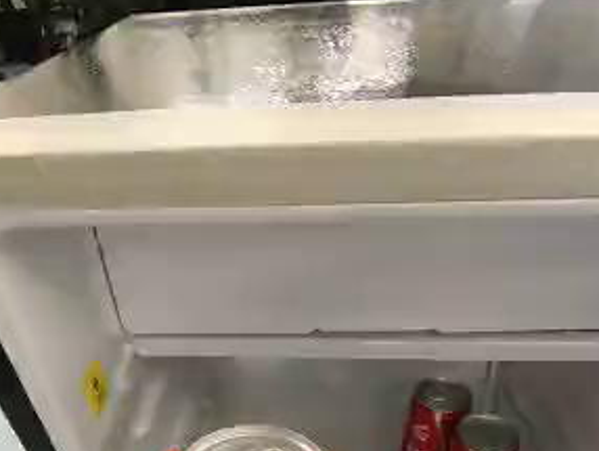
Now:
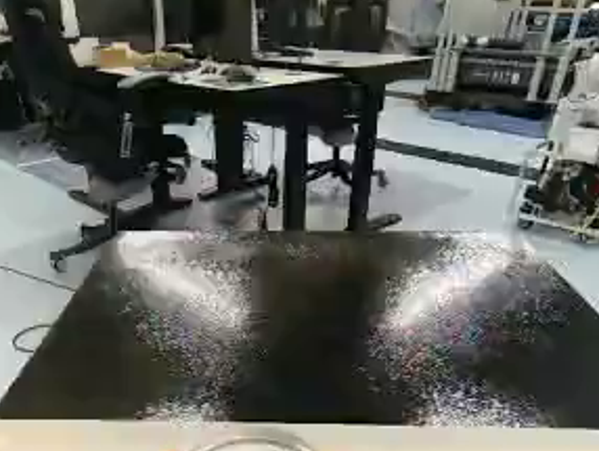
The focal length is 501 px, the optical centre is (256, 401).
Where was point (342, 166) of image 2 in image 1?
hidden
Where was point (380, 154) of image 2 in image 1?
hidden
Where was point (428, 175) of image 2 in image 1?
hidden
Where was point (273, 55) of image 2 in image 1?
out of view
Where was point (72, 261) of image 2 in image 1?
hidden
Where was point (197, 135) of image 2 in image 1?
hidden
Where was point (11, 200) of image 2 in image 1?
hidden
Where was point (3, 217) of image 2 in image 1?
hidden
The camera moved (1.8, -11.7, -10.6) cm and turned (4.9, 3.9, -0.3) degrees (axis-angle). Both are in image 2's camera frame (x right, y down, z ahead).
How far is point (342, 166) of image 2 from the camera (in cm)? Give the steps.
In image 1: hidden, so can't triangulate
Depth by eye ≈ 329.0 cm
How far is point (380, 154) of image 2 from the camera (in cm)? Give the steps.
In image 1: hidden, so can't triangulate
Depth by eye ≈ 409.9 cm
